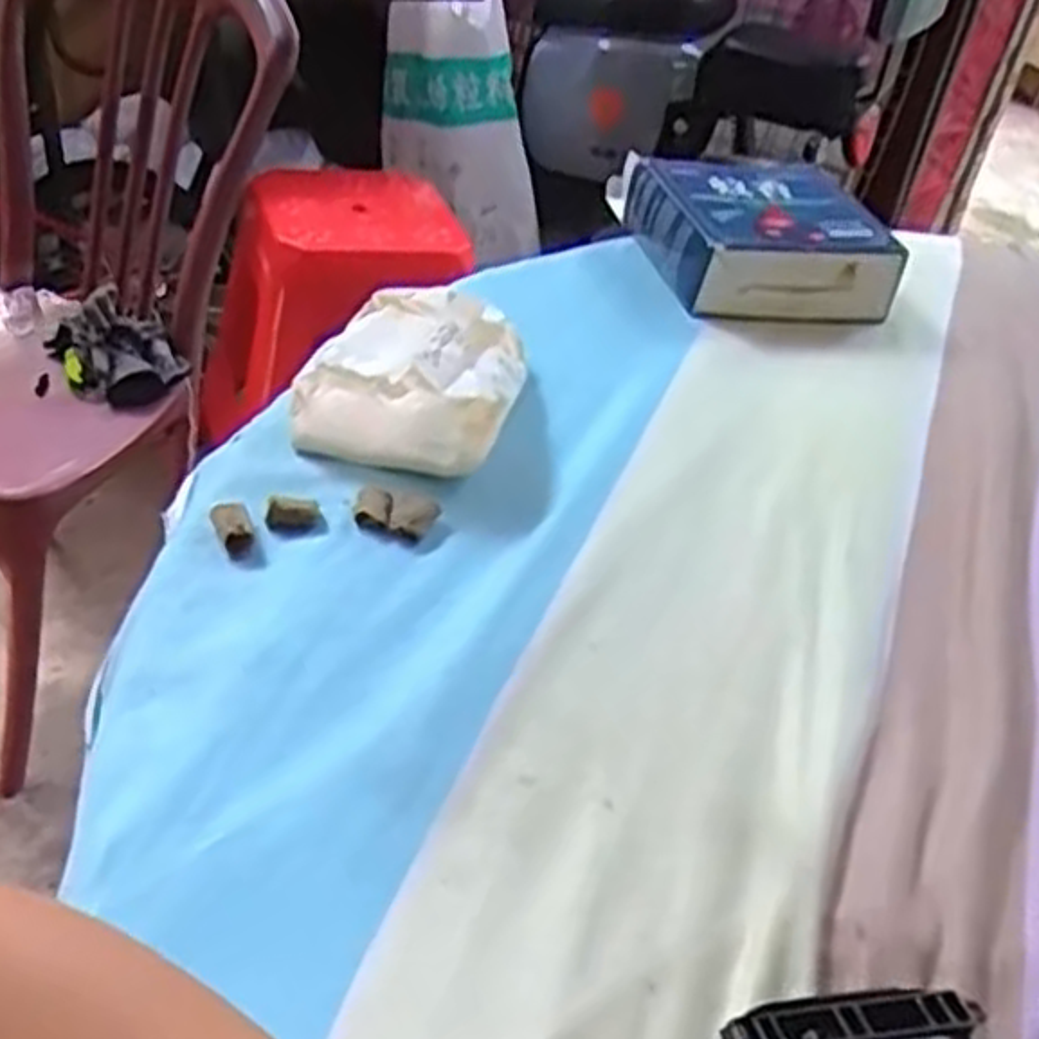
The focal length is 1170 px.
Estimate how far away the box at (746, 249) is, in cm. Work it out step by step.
Edge pixels: (629, 232), (903, 245)
Real size ≈ 18.6 cm
Size in the image = √((903 - 629)² + (245 - 232)²) = 274 px
Distance = focal length × real size / size in the image = 1170 × 18.6 / 274 = 79.4 cm
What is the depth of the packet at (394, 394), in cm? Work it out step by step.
Edge pixels: (292, 381), (526, 381)
Real size ≈ 12.2 cm
Size in the image = 526 - 292 = 234 px
Distance = focal length × real size / size in the image = 1170 × 12.2 / 234 = 61.0 cm
